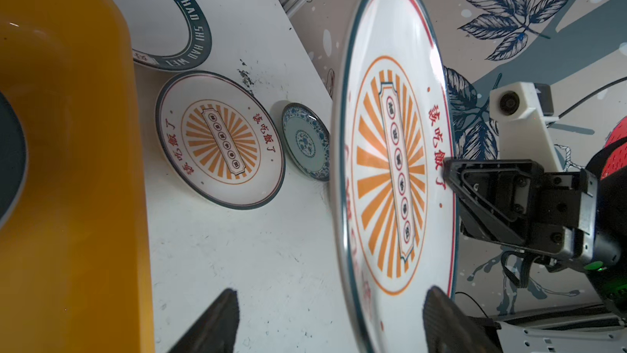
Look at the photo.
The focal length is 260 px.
Suppose the robot wants the yellow plastic bin near [57, 318] dead centre in its view. Should it rotate the camera right or left?
left

Scanning this image right to left, as in Arabic, would you reach the yellow plastic bin near [57, 318] after or before the centre?
after

